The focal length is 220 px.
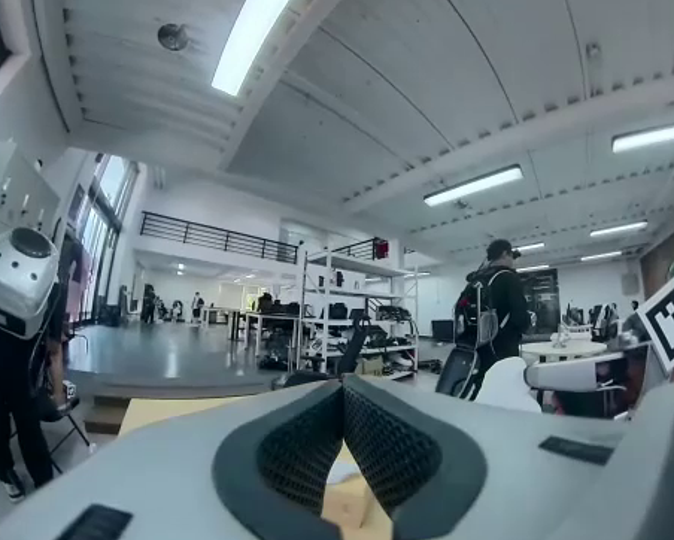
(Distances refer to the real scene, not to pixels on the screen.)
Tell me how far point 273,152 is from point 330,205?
4.122 feet

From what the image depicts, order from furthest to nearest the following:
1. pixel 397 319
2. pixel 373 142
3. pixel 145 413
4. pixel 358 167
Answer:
pixel 397 319 > pixel 358 167 > pixel 373 142 > pixel 145 413

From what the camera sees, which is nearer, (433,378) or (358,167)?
(358,167)

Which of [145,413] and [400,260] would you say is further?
[400,260]

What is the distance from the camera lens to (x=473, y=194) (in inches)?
114.10

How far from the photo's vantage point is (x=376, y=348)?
3.015 metres

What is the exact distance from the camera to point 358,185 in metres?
2.951

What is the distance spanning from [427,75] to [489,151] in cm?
100.3

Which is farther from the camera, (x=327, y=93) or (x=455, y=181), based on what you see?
(x=455, y=181)

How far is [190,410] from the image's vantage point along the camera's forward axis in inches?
24.14

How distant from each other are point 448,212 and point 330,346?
9.526ft

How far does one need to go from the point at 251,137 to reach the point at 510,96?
2.433 metres

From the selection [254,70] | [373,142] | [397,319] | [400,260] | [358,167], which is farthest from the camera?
[400,260]

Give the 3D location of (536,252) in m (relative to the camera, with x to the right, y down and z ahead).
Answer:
(4.714, -0.419, 4.310)

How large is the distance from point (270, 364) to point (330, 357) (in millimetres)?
854

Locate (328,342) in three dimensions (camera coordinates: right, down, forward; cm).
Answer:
(-9.9, 87.2, 262.7)

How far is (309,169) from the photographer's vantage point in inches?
103.68

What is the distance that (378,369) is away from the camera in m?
2.840

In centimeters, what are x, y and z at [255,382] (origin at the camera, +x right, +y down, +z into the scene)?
(-91.2, 126.3, 228.6)

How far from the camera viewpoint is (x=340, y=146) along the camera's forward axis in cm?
220.9

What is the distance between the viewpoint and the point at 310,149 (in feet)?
7.483

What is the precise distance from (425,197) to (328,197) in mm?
1448

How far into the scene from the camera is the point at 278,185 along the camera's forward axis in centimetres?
280.9
